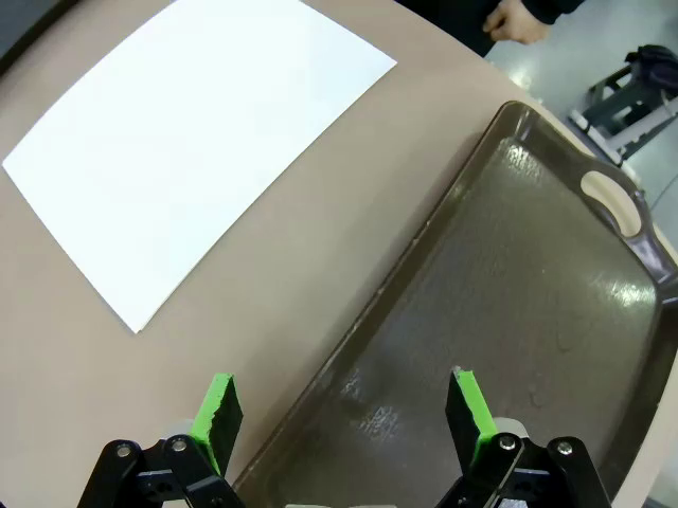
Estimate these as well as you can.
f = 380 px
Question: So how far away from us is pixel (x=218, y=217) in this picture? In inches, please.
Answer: It's 9.9 in away.

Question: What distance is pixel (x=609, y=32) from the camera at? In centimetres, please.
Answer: Roughly 176.7 cm from the viewpoint.

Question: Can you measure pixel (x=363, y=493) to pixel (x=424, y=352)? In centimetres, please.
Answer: ~10.6 cm

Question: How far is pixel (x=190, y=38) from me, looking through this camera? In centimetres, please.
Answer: Somewhere near 27.5 cm.

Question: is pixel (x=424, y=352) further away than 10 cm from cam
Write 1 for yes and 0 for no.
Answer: 1

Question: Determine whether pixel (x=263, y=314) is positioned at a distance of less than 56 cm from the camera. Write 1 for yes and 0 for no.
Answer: 1

